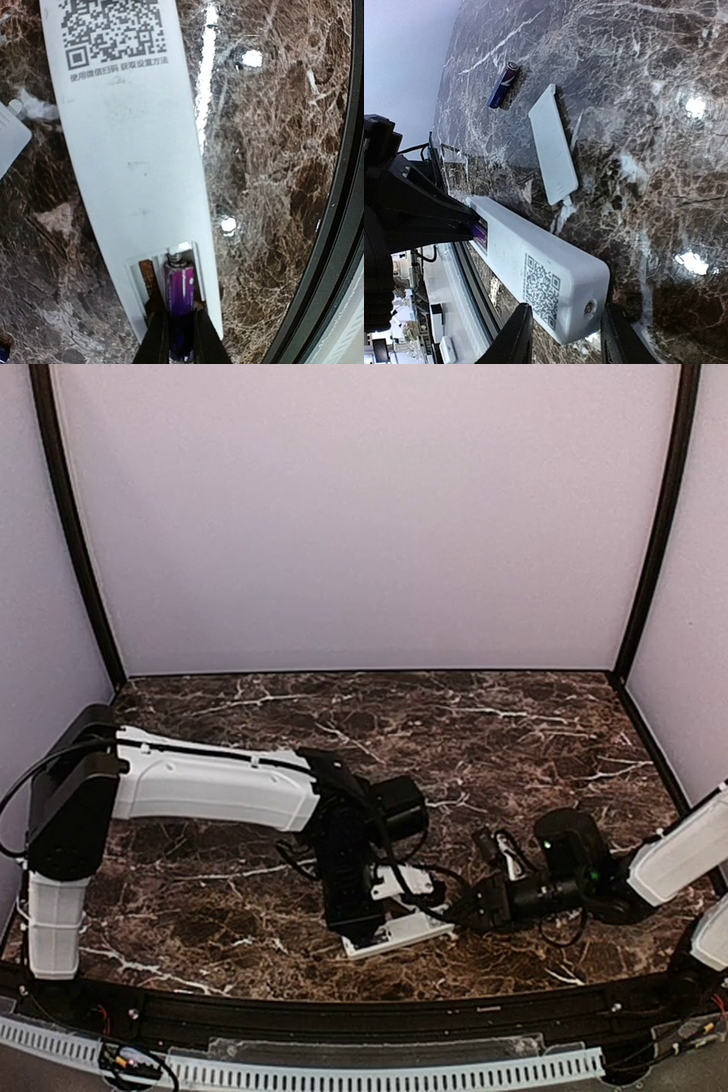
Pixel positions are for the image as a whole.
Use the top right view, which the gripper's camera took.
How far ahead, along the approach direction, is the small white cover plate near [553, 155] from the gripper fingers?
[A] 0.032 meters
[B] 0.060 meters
[B]
